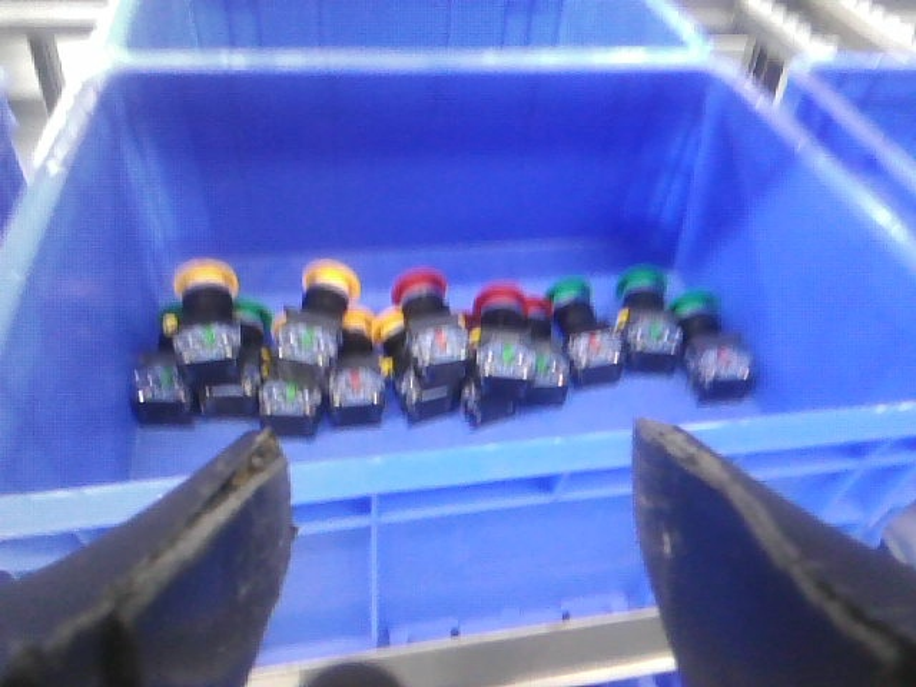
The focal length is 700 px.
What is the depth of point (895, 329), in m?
0.357
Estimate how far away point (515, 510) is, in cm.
28.0
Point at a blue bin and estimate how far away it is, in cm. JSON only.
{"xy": [148, 25], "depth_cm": 54.1}
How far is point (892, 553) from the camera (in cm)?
38.9
